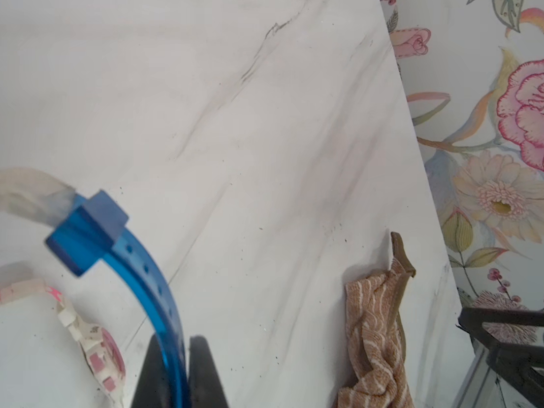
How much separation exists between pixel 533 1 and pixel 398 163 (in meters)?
0.270

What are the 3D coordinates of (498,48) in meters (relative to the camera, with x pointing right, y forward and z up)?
(0.318, 0.558, 0.215)

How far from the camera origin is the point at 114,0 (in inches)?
8.04

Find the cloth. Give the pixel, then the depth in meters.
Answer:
[369,343], 0.336 meters

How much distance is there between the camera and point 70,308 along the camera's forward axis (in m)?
0.159

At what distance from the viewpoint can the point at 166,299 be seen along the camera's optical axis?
0.222 ft

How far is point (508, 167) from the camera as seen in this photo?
1.943 feet

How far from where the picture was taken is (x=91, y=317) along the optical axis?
18.0 cm

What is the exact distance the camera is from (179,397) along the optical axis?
7.2 centimetres

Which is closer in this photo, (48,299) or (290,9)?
(48,299)

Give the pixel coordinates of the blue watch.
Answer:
(148,282)

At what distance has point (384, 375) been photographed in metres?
0.323

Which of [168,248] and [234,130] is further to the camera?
[234,130]

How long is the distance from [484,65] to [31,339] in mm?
656

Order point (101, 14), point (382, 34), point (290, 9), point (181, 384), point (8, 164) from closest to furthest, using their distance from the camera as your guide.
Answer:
point (181, 384) → point (8, 164) → point (101, 14) → point (290, 9) → point (382, 34)

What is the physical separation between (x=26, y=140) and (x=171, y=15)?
0.484ft

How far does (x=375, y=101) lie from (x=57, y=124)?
422mm

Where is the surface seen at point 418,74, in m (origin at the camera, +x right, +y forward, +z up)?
(0.239, 0.624, 0.211)

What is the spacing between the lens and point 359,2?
494 mm
